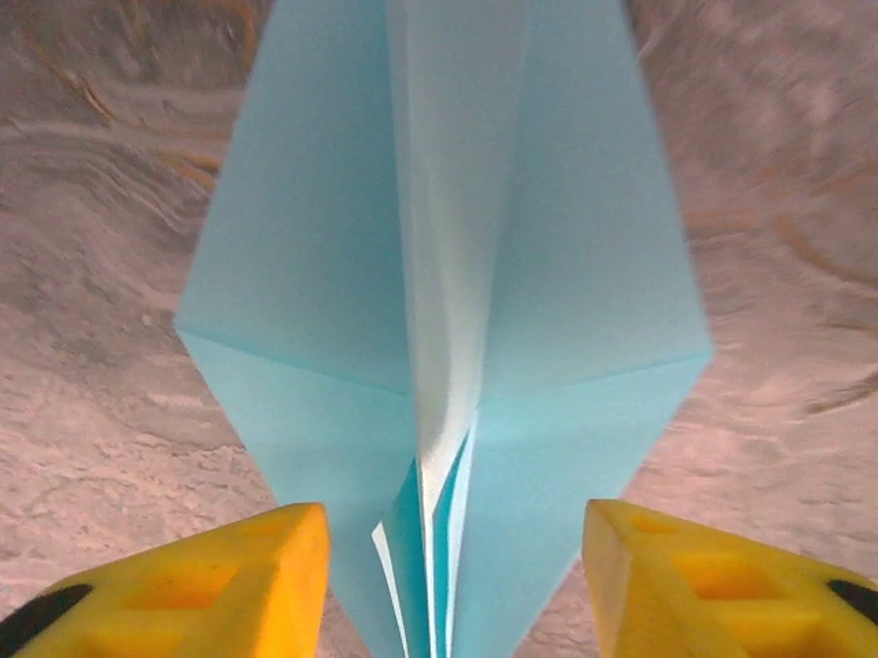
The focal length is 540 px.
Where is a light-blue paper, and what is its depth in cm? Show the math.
Pixel: (441, 321)
Opposite edges: (179, 329), (705, 329)
Span in the image = 705 - 179 = 526 px
Physical span ≈ 12.9 cm
Depth = focal length · physical span / span in the image = 540 · 12.9 / 526 = 13.2 cm
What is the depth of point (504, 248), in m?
0.127
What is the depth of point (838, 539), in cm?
14.4
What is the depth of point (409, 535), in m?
0.126
